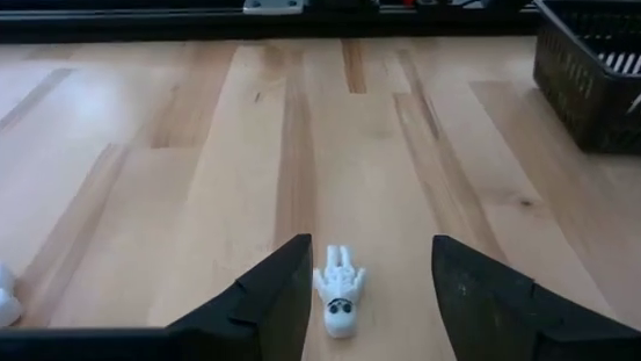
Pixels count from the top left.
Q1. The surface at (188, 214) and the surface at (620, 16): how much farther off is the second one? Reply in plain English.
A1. Looks like 0.07 m.

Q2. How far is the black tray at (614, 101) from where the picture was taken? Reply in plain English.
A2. The depth is 0.18 m.

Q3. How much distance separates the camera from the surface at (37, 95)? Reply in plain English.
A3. That's 0.26 m.

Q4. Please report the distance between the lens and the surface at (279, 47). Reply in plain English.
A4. It's roughly 0.31 m from the lens.

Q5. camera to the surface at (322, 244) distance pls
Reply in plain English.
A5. The surface at (322, 244) sits about 0.16 m away.

